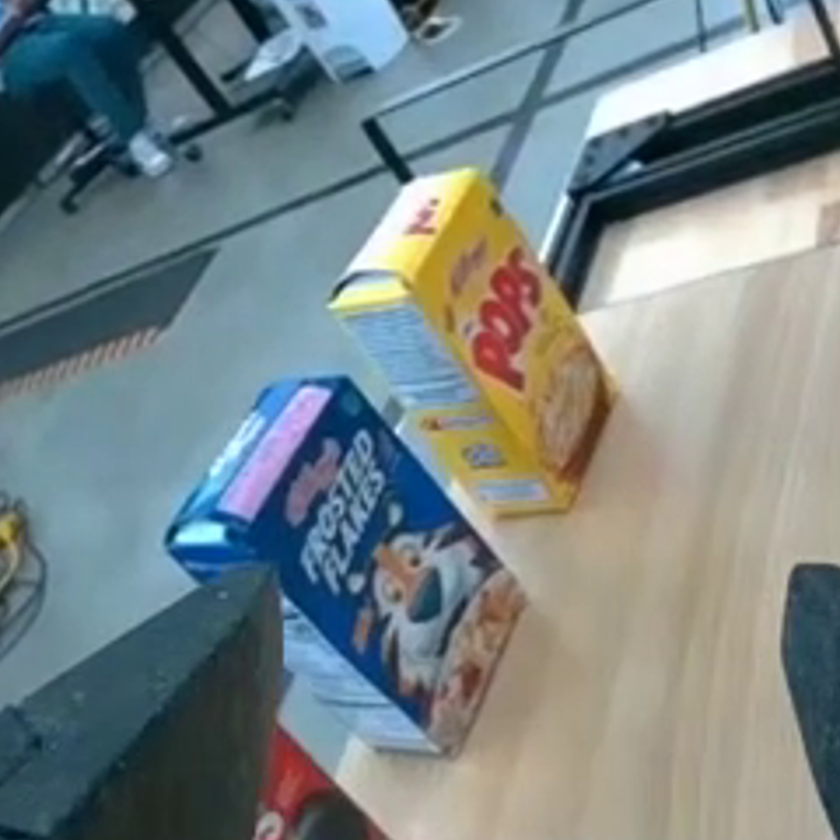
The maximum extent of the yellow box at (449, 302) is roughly 0.130 m.
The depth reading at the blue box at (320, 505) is 0.360 m.
